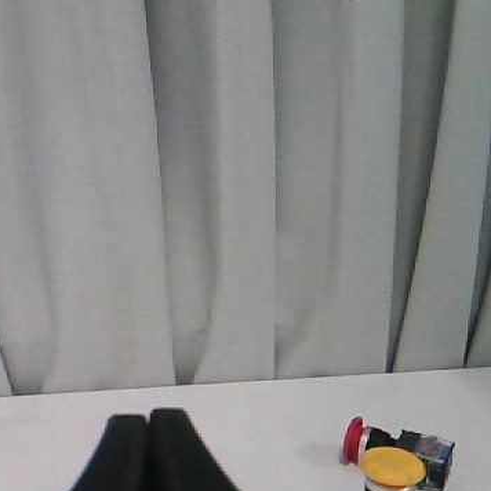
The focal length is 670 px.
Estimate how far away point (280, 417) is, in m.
0.623
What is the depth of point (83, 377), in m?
0.677
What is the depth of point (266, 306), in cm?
66.4
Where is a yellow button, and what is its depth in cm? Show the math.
Pixel: (392, 468)
Endpoints: (360, 467), (424, 467)
Apparent size = 424 - 360 = 64 px
True size ≈ 3.7 cm
Depth = focal length × true size / apparent size = 670 × 3.7 / 64 = 38.7 cm
